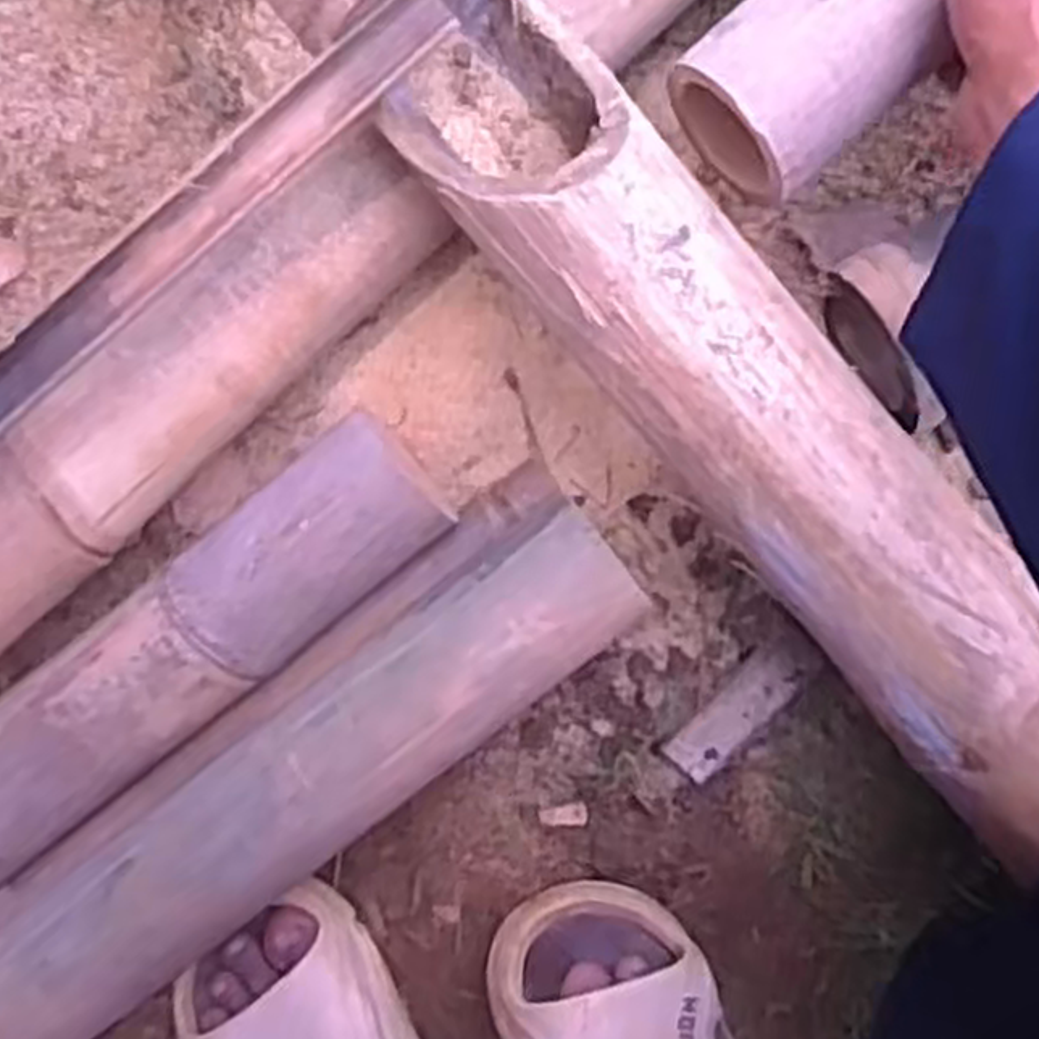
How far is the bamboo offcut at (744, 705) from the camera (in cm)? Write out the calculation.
Endpoints: (796, 652), (680, 774)
Real size: about 9.0 cm
Size in pixels = sqrt((796 - 680)^2 + (774 - 652)^2) = 168 px
Focal length: about 1250 px
Depth = focal length * real size / size in pixels = 1250 * 9.0 / 168 = 67.0 cm
